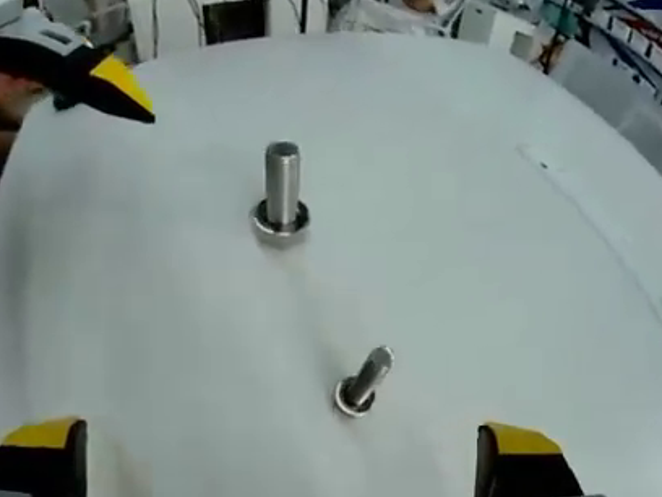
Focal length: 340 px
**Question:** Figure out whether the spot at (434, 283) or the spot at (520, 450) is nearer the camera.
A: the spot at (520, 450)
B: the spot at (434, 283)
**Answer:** A

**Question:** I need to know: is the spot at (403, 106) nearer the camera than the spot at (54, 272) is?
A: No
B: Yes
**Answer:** A

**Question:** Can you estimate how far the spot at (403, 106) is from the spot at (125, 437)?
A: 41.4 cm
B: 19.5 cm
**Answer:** A

